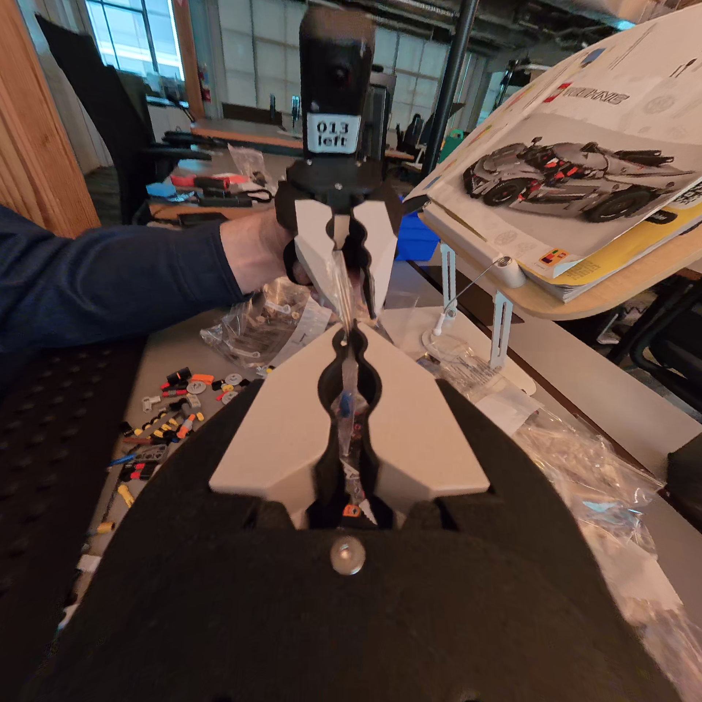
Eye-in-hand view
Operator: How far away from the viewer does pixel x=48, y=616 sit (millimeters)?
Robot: 171 millimeters
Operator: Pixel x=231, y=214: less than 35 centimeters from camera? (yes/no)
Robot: No
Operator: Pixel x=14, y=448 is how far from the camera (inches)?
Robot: 9.2 inches
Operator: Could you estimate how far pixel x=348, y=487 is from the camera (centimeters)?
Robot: 24.1 centimeters
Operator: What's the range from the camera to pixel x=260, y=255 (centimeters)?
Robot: 31.0 centimeters
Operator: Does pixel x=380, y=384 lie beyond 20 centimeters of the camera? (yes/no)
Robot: No
